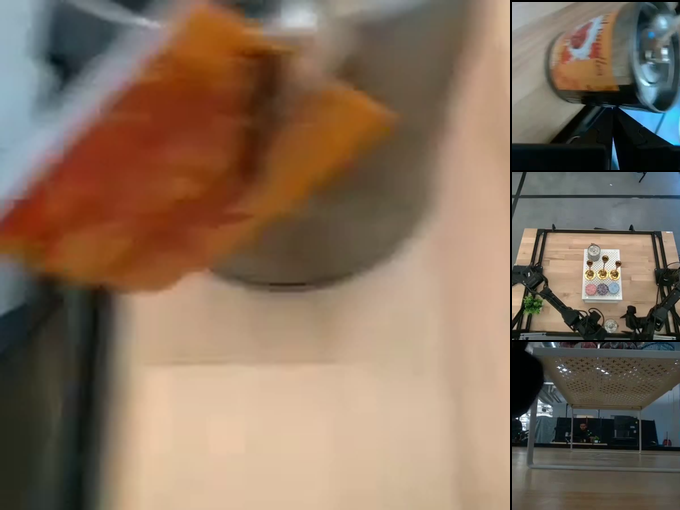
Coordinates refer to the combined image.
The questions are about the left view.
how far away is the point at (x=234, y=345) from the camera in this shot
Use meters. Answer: Approximately 0.165 m.
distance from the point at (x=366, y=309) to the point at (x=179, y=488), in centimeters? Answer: Approximately 5.5 cm.
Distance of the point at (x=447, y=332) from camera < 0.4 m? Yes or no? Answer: Yes.
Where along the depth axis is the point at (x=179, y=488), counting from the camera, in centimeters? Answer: Approximately 15.4 cm.
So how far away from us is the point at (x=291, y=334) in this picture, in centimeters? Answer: Approximately 16.5 cm.
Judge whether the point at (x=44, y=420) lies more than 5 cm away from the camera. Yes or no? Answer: Yes.
